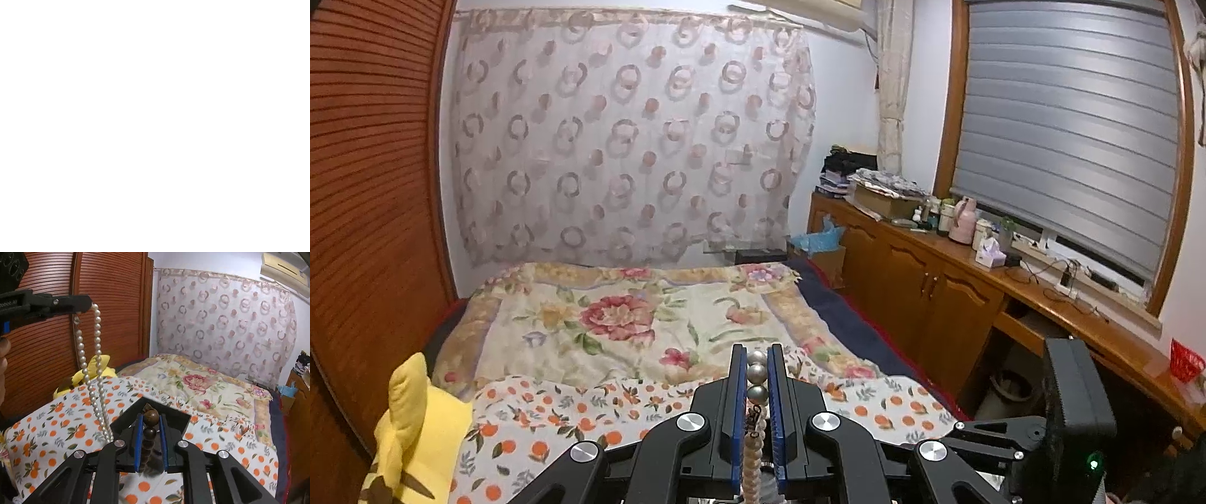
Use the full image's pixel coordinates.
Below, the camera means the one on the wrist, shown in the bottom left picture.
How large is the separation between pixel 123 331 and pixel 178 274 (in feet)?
4.96

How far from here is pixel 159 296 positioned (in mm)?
1962

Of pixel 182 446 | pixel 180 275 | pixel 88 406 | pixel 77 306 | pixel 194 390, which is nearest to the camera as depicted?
pixel 182 446

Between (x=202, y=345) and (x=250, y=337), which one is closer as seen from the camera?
(x=250, y=337)

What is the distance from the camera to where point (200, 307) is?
67.54 inches

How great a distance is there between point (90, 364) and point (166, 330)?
5.911 ft

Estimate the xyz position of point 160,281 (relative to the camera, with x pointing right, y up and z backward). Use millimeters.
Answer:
(96, 1667, -1831)

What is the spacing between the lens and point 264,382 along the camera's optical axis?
1.50m

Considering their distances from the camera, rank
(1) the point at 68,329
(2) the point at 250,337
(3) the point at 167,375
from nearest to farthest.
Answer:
(1) the point at 68,329 → (3) the point at 167,375 → (2) the point at 250,337

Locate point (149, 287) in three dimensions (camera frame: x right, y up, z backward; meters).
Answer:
(-0.075, 1.405, -1.685)

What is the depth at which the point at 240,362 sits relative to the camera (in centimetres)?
168.3

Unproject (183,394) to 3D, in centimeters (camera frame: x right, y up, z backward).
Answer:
(20.5, -11.1, -91.9)

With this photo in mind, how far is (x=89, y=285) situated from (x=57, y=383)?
71.3 centimetres

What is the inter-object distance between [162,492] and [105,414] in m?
0.17

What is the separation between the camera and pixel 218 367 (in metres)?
1.91

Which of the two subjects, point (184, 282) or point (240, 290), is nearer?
point (240, 290)

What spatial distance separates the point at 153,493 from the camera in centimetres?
16.3

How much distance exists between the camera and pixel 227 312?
151.9 centimetres

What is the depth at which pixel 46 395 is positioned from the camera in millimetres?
669

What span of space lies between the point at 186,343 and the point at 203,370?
0.90m

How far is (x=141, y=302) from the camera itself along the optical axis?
3.768ft

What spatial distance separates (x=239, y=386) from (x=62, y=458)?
1.34m

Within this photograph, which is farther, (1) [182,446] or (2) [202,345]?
(2) [202,345]
